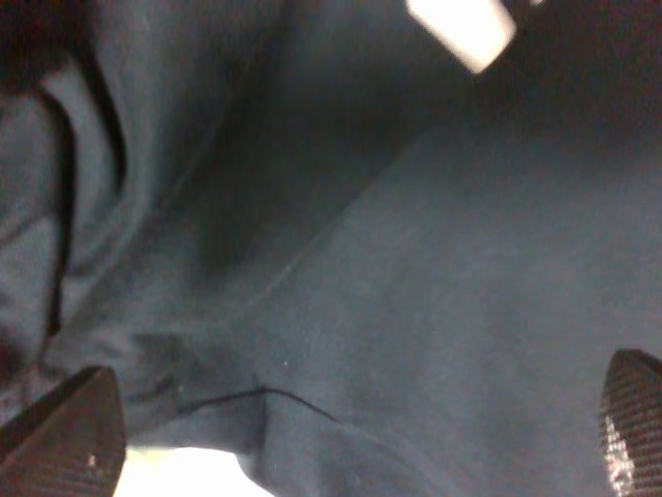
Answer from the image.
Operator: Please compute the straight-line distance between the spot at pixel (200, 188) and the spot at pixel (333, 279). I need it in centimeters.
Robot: 5.2 cm
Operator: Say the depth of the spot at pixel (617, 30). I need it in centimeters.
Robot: 18.1 cm
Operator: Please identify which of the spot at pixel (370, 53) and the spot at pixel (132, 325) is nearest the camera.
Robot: the spot at pixel (370, 53)
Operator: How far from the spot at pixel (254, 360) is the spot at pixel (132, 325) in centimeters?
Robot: 4.2 cm
